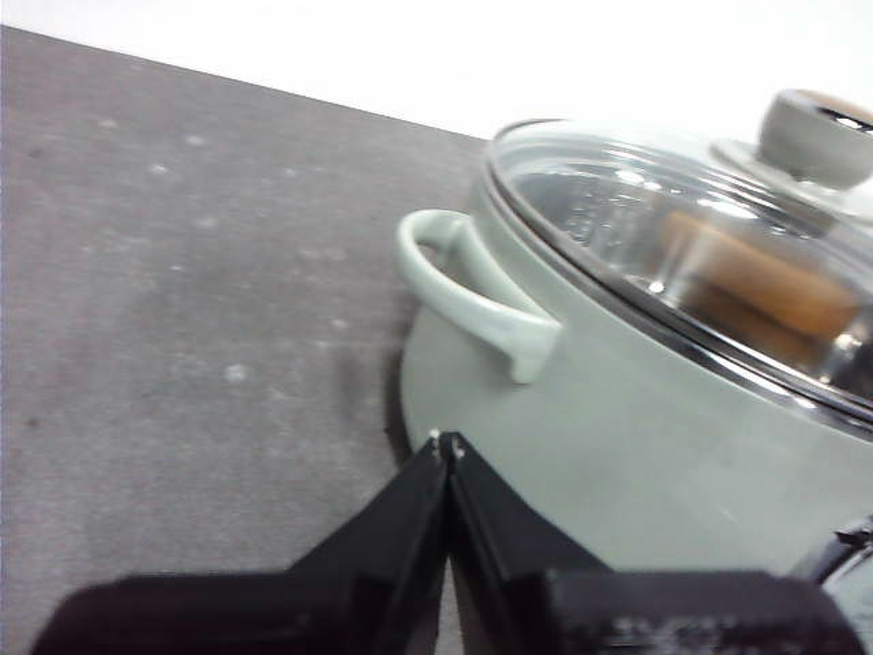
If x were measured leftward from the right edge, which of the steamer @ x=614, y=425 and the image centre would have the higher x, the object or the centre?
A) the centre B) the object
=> A)
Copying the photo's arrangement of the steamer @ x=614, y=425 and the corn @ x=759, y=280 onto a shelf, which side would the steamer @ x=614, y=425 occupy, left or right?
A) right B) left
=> B)
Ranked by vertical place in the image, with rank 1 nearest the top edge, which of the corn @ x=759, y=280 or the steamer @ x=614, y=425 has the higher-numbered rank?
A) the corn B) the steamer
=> B)
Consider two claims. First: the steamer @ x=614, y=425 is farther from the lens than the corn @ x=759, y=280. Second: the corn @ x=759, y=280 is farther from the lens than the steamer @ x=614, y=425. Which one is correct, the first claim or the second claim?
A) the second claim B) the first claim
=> A)
